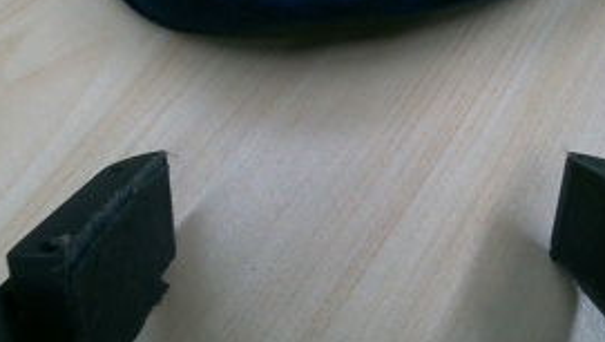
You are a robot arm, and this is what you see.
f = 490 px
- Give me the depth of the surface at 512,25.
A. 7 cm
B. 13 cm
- B.
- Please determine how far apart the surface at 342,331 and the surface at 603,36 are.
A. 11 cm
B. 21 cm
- A.
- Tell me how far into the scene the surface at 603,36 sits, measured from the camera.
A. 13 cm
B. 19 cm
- A.
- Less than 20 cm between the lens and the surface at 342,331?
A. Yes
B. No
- A.
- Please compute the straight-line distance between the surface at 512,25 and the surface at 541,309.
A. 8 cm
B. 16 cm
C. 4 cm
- A.
